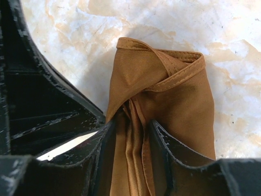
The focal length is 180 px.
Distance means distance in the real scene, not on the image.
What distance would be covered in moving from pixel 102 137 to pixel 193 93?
72 mm

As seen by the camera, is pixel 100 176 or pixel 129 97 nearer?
pixel 100 176

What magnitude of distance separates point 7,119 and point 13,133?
0.017m

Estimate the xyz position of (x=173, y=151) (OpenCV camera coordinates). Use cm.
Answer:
(2.0, 2.5, 8.1)

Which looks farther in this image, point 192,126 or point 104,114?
point 104,114

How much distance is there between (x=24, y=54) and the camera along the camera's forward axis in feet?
0.289

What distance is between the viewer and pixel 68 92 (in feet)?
0.391

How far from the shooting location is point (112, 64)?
0.172 meters

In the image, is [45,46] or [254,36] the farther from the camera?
[45,46]

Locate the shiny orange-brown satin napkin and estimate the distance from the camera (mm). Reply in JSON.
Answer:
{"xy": [167, 94], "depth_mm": 133}

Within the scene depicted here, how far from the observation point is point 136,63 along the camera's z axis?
137mm

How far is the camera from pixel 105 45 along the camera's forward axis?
0.572 feet

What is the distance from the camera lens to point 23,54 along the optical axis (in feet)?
0.287

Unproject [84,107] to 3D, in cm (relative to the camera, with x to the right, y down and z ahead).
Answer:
(-3.5, 0.7, 13.7)

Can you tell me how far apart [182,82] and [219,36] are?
0.179 feet

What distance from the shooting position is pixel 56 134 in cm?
13.1

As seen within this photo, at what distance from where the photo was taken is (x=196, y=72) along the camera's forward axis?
0.414ft
